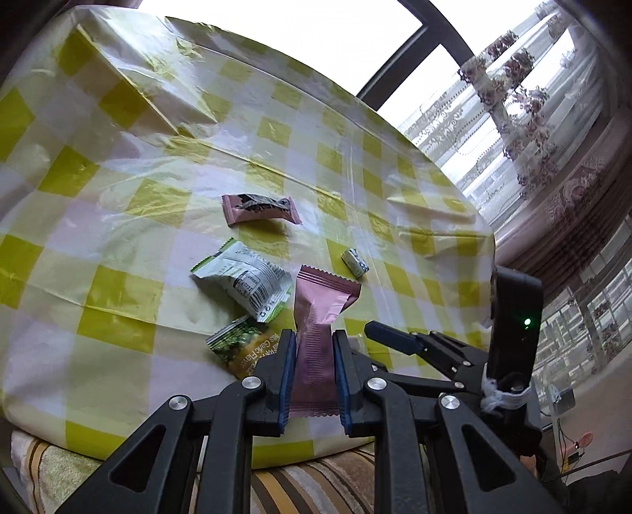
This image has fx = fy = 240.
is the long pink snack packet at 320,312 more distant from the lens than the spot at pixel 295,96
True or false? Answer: false
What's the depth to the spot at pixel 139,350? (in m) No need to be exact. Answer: 0.12 metres
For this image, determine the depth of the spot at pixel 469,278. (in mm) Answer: 448 millimetres
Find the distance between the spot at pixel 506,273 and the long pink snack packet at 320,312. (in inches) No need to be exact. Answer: 4 inches
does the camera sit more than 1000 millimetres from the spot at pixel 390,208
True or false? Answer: false
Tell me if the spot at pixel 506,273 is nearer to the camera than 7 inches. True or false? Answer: true
